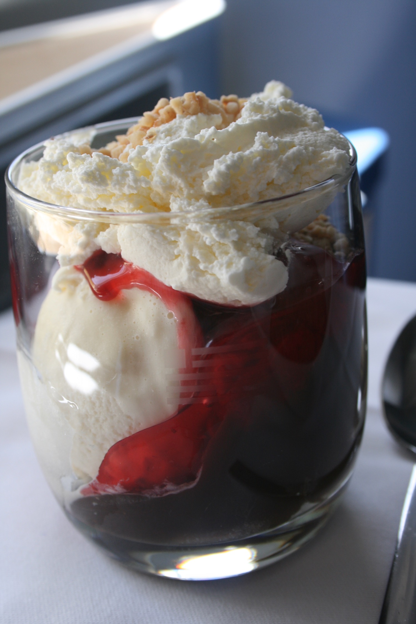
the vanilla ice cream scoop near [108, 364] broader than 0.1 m no
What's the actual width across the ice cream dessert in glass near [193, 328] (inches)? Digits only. 3.1
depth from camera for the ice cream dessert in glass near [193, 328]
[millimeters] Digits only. 185
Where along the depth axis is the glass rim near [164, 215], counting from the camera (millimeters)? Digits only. 175
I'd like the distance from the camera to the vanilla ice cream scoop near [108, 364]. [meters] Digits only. 0.190
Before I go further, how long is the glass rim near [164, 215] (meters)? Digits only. 0.071
